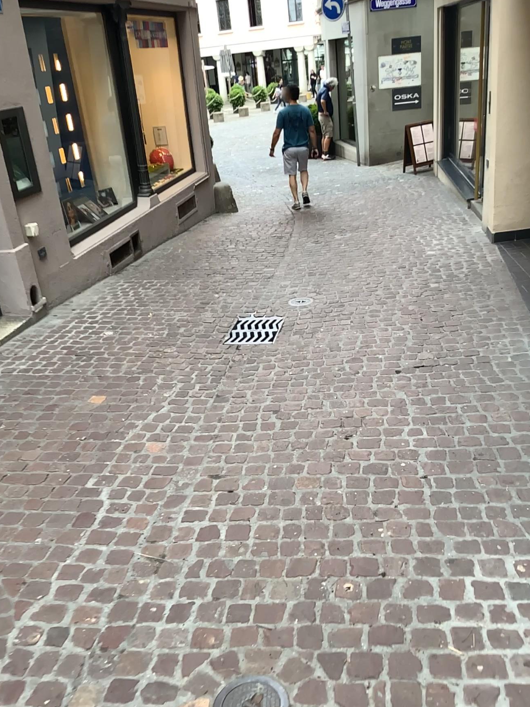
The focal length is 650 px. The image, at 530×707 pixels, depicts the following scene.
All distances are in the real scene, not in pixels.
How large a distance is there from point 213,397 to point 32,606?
167cm

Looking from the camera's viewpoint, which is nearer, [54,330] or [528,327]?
[528,327]

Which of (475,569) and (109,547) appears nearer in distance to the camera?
(475,569)

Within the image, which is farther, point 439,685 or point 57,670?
point 57,670

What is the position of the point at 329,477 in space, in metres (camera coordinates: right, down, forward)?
(0.28, 0.53, 2.78)

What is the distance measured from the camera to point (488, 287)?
4987 millimetres

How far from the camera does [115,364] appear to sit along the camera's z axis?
4245 millimetres

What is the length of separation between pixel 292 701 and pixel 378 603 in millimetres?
441

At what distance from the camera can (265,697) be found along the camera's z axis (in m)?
1.77

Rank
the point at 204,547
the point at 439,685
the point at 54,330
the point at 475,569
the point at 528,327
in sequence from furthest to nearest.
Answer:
the point at 54,330, the point at 528,327, the point at 204,547, the point at 475,569, the point at 439,685

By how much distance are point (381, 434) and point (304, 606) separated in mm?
1169

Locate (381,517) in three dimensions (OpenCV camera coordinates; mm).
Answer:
(447, 628, 2478)

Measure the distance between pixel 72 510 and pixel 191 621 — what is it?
0.88 meters

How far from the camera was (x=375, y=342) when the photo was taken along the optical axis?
13.8 feet

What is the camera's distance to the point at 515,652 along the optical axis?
182cm

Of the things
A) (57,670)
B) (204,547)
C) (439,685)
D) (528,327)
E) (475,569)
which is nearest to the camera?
(439,685)

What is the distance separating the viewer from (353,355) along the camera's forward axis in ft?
13.3

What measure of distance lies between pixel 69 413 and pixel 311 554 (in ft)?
6.00

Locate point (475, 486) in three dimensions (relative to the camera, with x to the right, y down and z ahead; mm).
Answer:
(849, 535, 2594)

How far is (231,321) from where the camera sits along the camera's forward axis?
193 inches

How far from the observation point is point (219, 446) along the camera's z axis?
314cm

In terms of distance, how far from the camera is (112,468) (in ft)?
9.92

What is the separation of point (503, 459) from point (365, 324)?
1.93 metres
